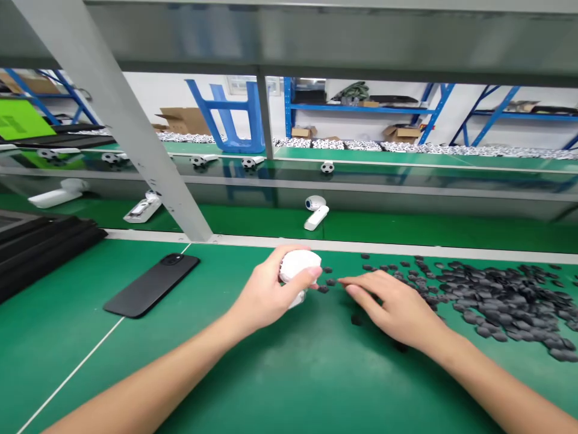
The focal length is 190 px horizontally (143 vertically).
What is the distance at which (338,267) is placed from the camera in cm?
39.2

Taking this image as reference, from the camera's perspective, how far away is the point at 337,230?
506 mm

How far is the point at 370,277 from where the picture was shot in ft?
0.92

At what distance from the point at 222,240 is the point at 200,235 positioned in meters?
0.05

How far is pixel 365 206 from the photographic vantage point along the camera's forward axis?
61.9 centimetres

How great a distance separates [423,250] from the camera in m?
0.42

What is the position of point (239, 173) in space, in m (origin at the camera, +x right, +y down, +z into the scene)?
(-0.394, -0.472, 1.578)

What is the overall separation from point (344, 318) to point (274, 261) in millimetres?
189

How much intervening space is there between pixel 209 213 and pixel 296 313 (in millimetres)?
721

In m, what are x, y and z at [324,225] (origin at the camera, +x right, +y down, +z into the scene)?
(0.105, 0.033, 0.532)

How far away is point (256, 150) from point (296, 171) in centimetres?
36.1

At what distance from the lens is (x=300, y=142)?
2.22 metres

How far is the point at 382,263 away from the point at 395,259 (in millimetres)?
38

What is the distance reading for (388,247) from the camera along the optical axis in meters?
0.43

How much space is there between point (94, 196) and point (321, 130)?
275.2 cm

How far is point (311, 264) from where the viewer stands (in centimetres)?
24.3

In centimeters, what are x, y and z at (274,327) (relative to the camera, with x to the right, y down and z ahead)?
(-2.3, 24.5, 31.3)

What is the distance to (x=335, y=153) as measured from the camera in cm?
213.4
